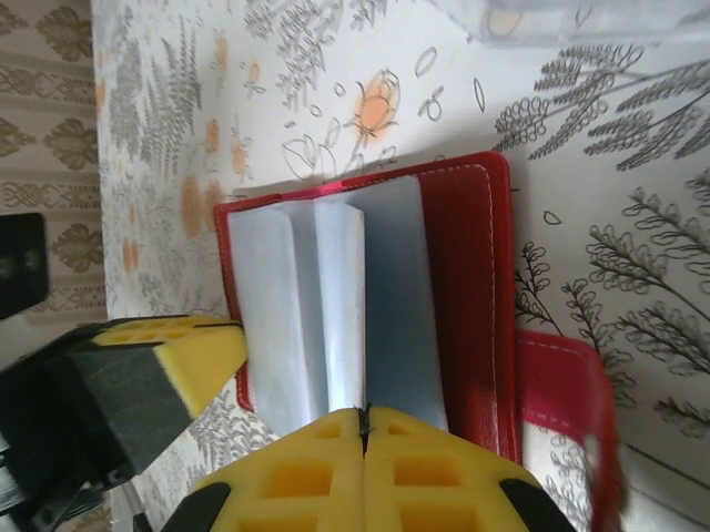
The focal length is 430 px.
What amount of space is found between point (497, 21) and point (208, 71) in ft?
0.627

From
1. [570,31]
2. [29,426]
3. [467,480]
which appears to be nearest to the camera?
[467,480]

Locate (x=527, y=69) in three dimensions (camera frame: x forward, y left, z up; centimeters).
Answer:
(9.6, -3.8, 4.4)

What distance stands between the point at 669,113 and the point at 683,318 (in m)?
0.036

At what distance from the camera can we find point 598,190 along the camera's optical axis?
0.086 metres

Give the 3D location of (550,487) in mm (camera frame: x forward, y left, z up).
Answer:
(98, -44, -50)

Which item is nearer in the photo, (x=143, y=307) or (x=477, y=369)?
(x=477, y=369)

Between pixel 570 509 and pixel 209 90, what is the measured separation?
0.250 metres

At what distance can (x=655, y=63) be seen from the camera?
0.077 metres

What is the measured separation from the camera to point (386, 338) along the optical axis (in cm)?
12.2

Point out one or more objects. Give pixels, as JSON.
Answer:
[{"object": "upright sleeve leaf", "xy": [338, 299]}]

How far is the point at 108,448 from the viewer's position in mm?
185

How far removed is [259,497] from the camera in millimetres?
61

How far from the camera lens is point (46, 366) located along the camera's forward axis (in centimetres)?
17.3

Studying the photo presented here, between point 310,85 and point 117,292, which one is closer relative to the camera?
point 310,85

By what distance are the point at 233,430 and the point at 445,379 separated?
0.172 meters

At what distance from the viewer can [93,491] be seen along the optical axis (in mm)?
185

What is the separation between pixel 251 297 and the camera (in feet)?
0.619
